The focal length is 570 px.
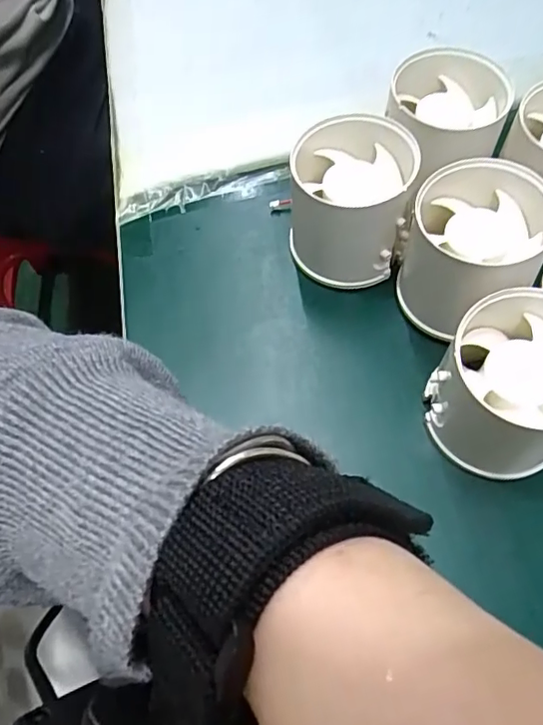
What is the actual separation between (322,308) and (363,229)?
0.161 ft

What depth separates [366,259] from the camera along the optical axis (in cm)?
24.5

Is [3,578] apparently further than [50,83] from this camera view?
No

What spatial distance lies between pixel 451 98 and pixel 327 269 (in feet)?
0.316

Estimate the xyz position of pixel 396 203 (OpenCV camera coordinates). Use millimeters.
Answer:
(48, -62, 220)

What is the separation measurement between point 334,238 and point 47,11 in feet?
1.731

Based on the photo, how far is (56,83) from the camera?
0.562m

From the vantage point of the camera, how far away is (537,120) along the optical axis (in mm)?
245

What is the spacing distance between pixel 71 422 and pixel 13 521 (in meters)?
0.031

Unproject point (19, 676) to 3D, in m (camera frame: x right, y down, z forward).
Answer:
(-0.129, 0.161, 0.291)

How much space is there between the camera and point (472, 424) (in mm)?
193

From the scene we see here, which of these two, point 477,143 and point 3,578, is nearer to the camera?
point 3,578

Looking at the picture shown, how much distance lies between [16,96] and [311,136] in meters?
0.443

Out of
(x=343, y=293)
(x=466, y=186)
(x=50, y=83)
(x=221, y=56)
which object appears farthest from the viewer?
(x=50, y=83)

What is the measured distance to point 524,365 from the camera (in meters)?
0.197

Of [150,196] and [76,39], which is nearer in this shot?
[150,196]

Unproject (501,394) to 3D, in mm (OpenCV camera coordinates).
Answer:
(79, 11, 195)

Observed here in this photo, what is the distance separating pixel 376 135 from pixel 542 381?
123mm

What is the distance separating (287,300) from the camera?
26.2 cm

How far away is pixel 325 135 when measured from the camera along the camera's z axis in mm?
238

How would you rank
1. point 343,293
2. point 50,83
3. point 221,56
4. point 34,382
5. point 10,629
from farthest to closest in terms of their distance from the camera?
point 50,83, point 221,56, point 10,629, point 343,293, point 34,382

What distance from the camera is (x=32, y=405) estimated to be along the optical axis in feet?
0.498

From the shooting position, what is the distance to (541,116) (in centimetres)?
24.4
